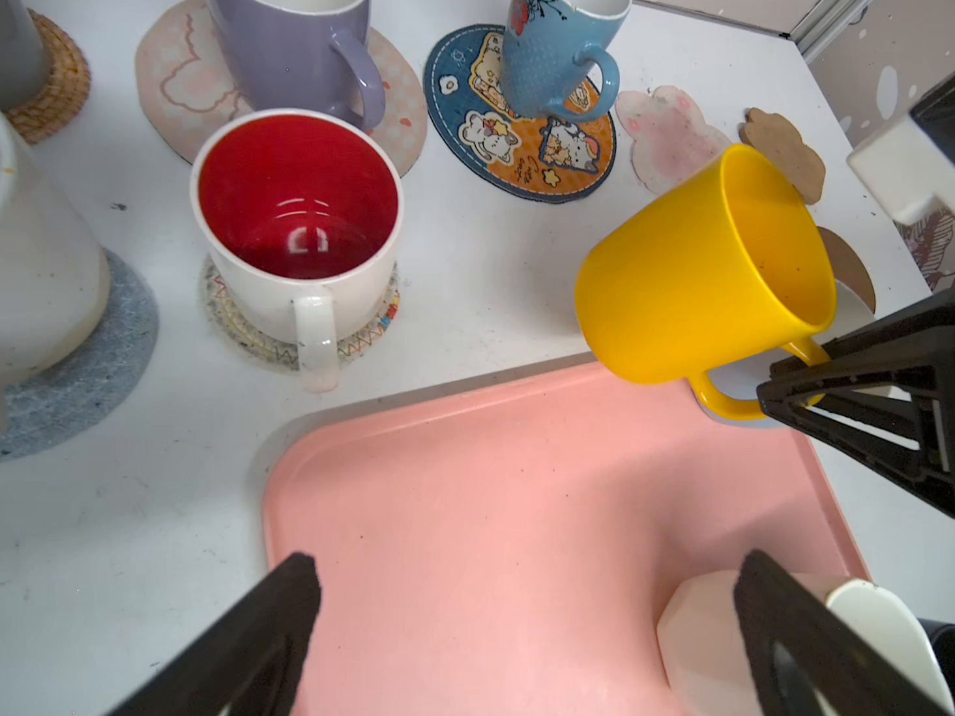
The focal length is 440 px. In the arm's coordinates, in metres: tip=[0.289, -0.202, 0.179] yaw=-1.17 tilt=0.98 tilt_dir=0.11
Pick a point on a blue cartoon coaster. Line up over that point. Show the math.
Blue cartoon coaster: pixel (546, 159)
Going straight down, the gripper lands at: (406, 557)
Offset right in the image: about 0.085 m
Offset up in the image: about 0.282 m
Image right, in the arm's axes = (cos(yaw), sin(yaw)) = (cos(-1.17), sin(-1.17)) = (0.390, -0.921)
Image up, in the arm's axes = (-sin(yaw), cos(yaw)) = (0.921, 0.390)
Move = offset right * image right + offset up * image up = 0.085 * (0.390, -0.921) + 0.282 * (0.921, 0.390) = (0.293, 0.032) m
New position = tip + move = (0.289, -0.202) + (0.293, 0.032) = (0.582, -0.170) m
Length of the move = sqrt(0.293^2 + 0.032^2) = 0.295 m
Already lined up (within 0.02 m)? 0.295 >= 0.02, so no
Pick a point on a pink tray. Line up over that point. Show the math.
Pink tray: pixel (507, 518)
Going straight down, the gripper lands at: (406, 557)
Offset right in the image: about 0.055 m
Offset up in the image: about 0.018 m
Image right, in the arm's axes = (cos(yaw), sin(yaw)) = (cos(-1.17), sin(-1.17)) = (0.390, -0.921)
Image up, in the arm's axes = (-sin(yaw), cos(yaw)) = (0.921, 0.390)
Move = offset right * image right + offset up * image up = 0.055 * (0.390, -0.921) + 0.018 * (0.921, 0.390) = (0.038, -0.044) m
New position = tip + move = (0.289, -0.202) + (0.038, -0.044) = (0.327, -0.246) m
Length of the move = sqrt(0.038^2 + (-0.044)^2) = 0.058 m
Already lined up (within 0.02 m)? 0.058 >= 0.02, so no
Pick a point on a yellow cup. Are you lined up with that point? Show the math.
Yellow cup: pixel (706, 285)
Going straight down, the gripper lands at: (406, 557)
Offset right in the image: about 0.084 m
Offset up in the image: about 0.091 m
Image right, in the arm's axes = (cos(yaw), sin(yaw)) = (cos(-1.17), sin(-1.17)) = (0.390, -0.921)
Image up, in the arm's axes = (-sin(yaw), cos(yaw)) = (0.921, 0.390)
Move = offset right * image right + offset up * image up = 0.084 * (0.390, -0.921) + 0.091 * (0.921, 0.390) = (0.117, -0.042) m
New position = tip + move = (0.289, -0.202) + (0.117, -0.042) = (0.406, -0.244) m
Length of the move = sqrt(0.117^2 + (-0.042)^2) = 0.124 m
Lined up (within 0.02 m)? 0.124 >= 0.02, so no
